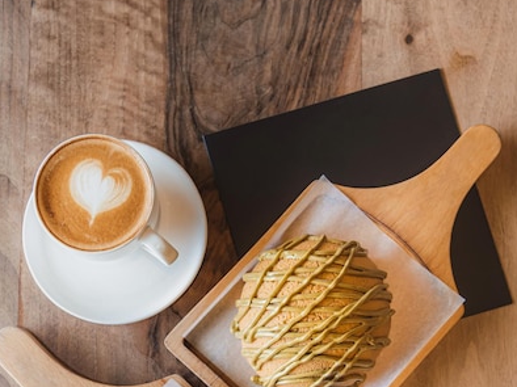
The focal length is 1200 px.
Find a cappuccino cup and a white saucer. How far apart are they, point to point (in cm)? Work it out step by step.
Cappuccino cup: at (100, 200), depth ~ 91.2 cm
White saucer: at (130, 270), depth ~ 94.2 cm
Offset in the image plane ~ 5.5 cm
Depth offset = 94.2 - 91.2 = 3.0 cm
Distance = sqrt(offset in the image plane**2 + depth offset**2) = sqrt(5.5**2 + 3.0**2) = 6.3 cm
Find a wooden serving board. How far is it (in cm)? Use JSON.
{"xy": [428, 259], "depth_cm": 93.1}
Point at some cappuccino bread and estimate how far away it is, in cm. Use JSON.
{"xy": [312, 318], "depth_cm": 87.7}
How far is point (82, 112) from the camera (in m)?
0.994
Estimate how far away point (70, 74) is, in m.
0.997
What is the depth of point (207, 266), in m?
0.975
